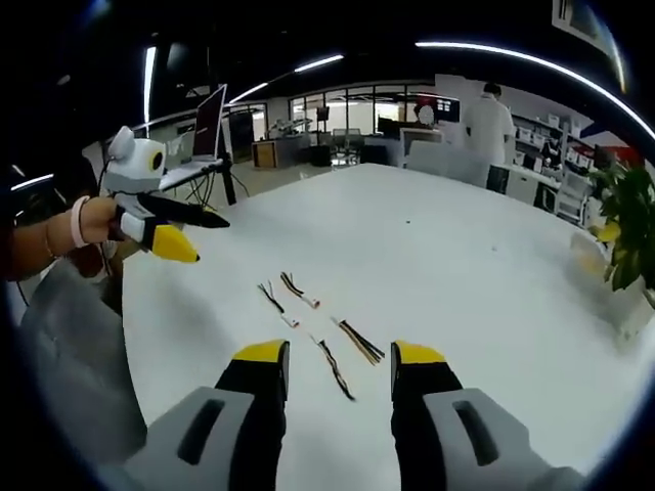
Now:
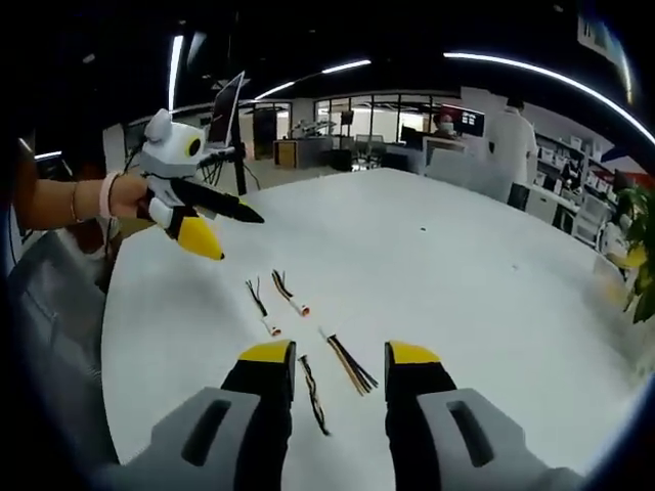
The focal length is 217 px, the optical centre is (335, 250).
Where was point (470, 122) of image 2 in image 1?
[445, 108]
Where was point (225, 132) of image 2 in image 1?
[213, 145]
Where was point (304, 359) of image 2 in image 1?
[323, 343]
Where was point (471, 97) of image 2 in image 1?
[445, 84]
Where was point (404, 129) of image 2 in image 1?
[381, 120]
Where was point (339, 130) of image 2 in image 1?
[315, 126]
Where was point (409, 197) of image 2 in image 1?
[392, 192]
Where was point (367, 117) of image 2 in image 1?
[343, 111]
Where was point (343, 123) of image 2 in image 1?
[319, 119]
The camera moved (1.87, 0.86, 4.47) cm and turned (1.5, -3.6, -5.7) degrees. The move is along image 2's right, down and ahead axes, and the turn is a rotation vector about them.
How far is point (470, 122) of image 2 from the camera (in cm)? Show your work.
In image 1: (445, 108)
Lens distortion: too large to triangulate
Depth ~ 216.9 cm
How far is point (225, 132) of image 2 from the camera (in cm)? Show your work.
In image 1: (213, 145)
Lens distortion: too large to triangulate
Depth ~ 50.2 cm
